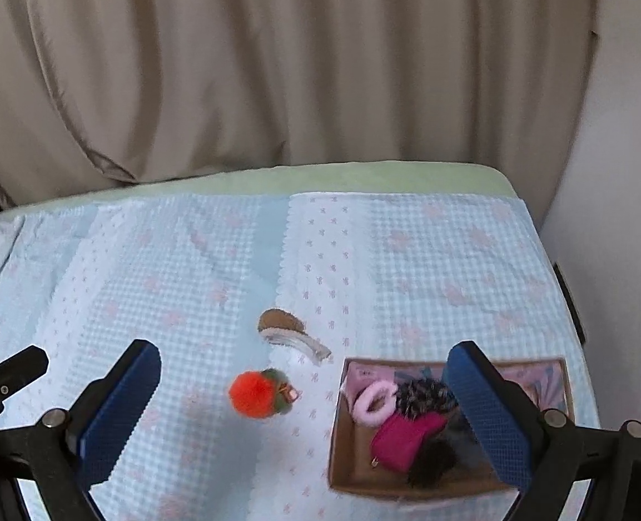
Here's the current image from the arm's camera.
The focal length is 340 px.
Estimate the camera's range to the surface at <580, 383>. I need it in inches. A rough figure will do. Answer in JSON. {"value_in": 16}
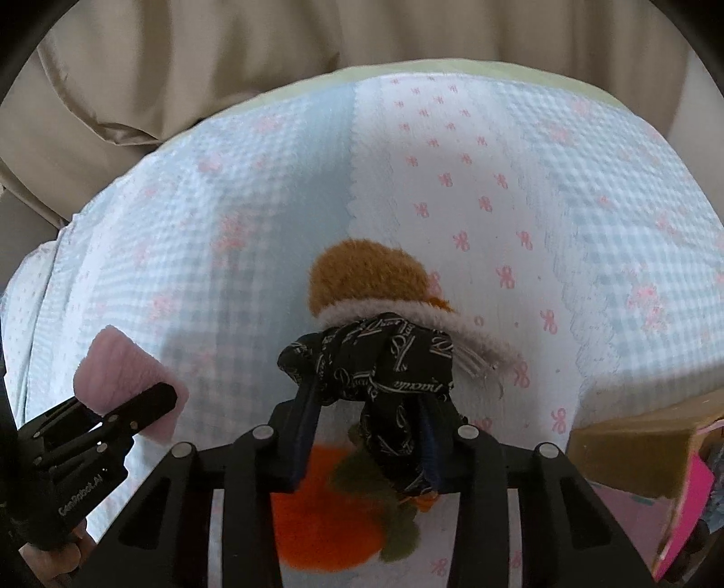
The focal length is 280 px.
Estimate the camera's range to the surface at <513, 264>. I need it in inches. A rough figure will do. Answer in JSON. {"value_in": 7}
